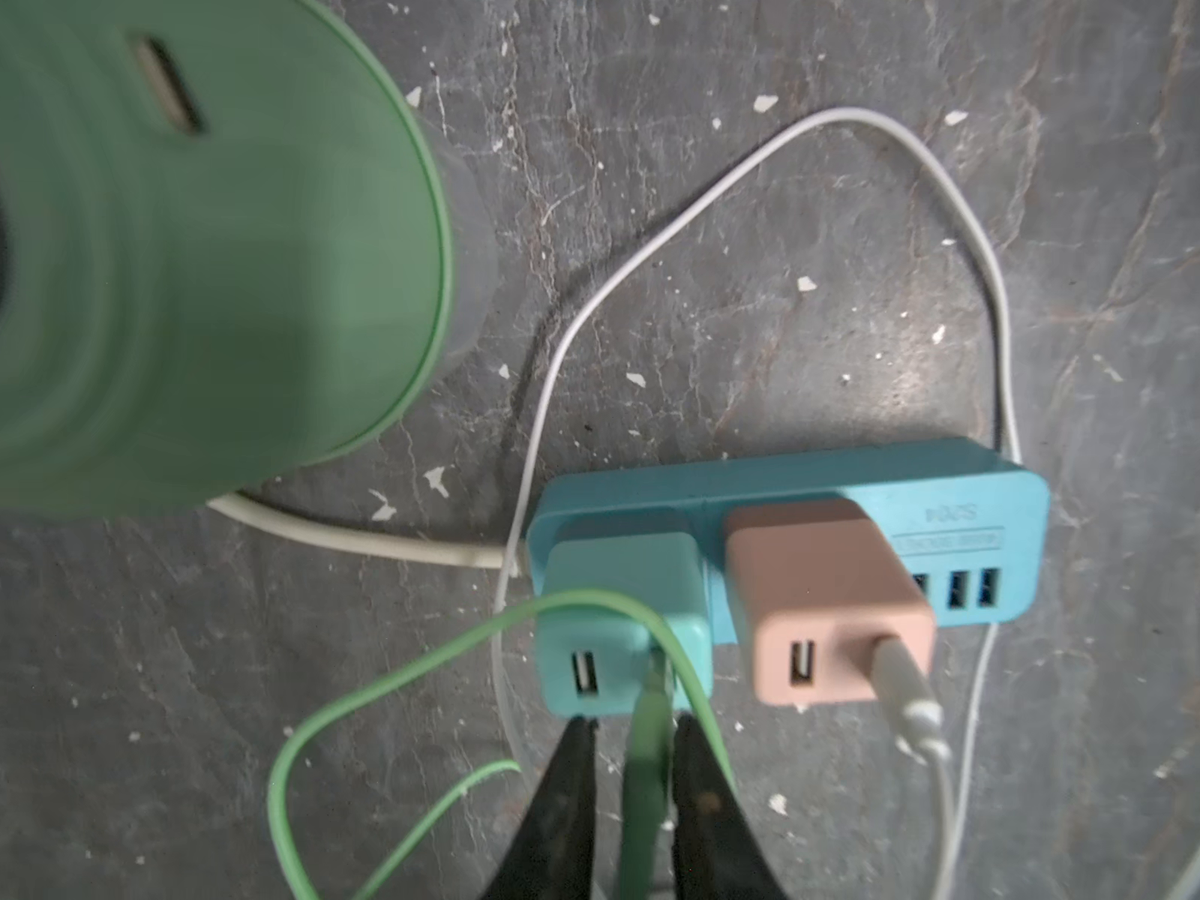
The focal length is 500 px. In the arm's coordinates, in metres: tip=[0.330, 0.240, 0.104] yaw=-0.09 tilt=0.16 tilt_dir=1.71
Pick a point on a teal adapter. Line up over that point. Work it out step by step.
Teal adapter: pixel (619, 568)
Where the gripper would land: (646, 686)
Gap right in the image ≈ -0.008 m
Gap up in the image ≈ 0.012 m
Image right, in the arm's axes = (cos(yaw), sin(yaw)) = (cos(-0.09), sin(-0.09)) = (0.996, -0.090)
Image up, in the arm's axes = (-sin(yaw), cos(yaw)) = (0.090, 0.996)
Move = gap right × image right + gap up × image up = -0.008 × (0.996, -0.090) + 0.012 × (0.090, 0.996) = (-0.007, 0.013) m
New position = tip + move = (0.330, 0.240) + (-0.007, 0.013) = (0.323, 0.253) m
Distance to move = √((-0.007)² + 0.013²) = 0.015 m
Lined up before the move (within 0.02 m)? 0.015 < 0.02, so yes
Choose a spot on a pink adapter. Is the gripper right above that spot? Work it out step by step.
Pink adapter: pixel (820, 599)
Where the gripper would land: (646, 686)
Gap right in the image ≈ 0.038 m
Gap up in the image ≈ 0.014 m
Image right, in the arm's axes = (cos(yaw), sin(yaw)) = (cos(-0.09), sin(-0.09)) = (0.996, -0.090)
Image up, in the arm's axes = (-sin(yaw), cos(yaw)) = (0.090, 0.996)
Move = gap right × image right + gap up × image up = 0.038 × (0.996, -0.090) + 0.014 × (0.090, 0.996) = (0.039, 0.011) m
New position = tip + move = (0.330, 0.240) + (0.039, 0.011) = (0.369, 0.251) m
Distance to move = √(0.039² + 0.011²) = 0.041 m
Lined up (within 0.02 m)? 0.041 ≥ 0.02, so no
